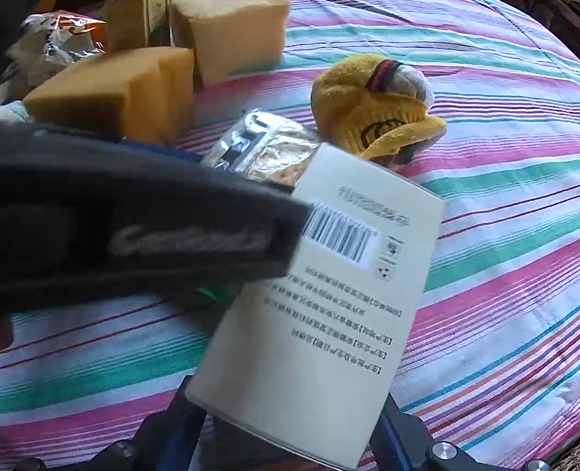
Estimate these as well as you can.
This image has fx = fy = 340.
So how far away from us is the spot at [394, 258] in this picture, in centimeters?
Approximately 10.1 cm
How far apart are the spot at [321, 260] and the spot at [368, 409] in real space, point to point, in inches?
Approximately 1.8 in
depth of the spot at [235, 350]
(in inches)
Approximately 3.4 in
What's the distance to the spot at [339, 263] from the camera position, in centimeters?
Approximately 9.9 cm
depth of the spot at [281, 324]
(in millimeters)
Approximately 90 mm
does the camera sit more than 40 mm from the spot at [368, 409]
Yes
